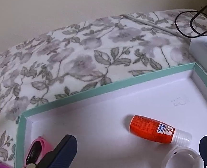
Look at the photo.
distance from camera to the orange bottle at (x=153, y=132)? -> approx. 15.3 centimeters
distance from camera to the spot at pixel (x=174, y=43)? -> approx. 27.3 centimeters
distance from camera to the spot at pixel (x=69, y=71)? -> approx. 29.2 centimeters
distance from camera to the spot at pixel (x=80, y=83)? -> approx. 26.2 centimeters
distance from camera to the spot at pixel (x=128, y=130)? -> approx. 18.2 centimeters
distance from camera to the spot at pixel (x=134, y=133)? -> approx. 16.3 centimeters
